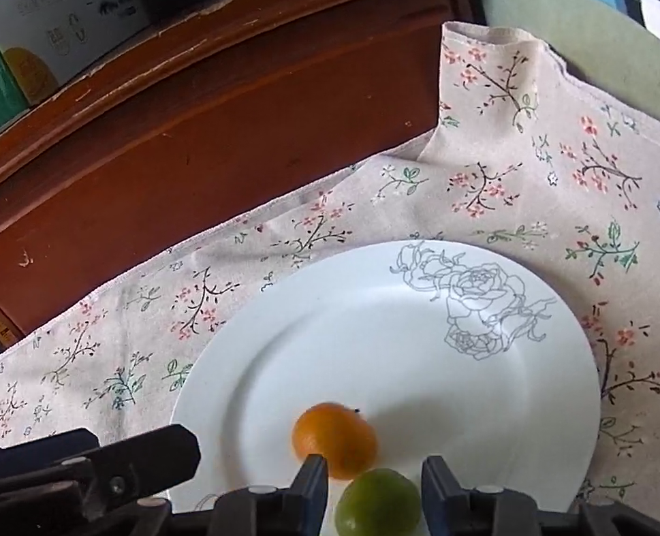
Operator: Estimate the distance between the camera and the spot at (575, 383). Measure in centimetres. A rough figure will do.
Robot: Looks like 19 cm.
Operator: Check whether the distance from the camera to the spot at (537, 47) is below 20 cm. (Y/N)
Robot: N
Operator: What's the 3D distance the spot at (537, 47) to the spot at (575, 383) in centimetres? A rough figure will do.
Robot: I get 20 cm.
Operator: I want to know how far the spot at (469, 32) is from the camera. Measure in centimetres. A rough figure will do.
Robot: It's 28 cm away.
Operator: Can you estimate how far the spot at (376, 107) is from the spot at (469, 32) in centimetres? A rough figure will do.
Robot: About 9 cm, straight-line.
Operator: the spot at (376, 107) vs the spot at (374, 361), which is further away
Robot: Probably the spot at (376, 107).
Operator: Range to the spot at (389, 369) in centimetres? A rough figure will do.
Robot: Roughly 24 cm.
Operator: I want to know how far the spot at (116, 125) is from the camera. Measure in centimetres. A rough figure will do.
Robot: Roughly 32 cm.
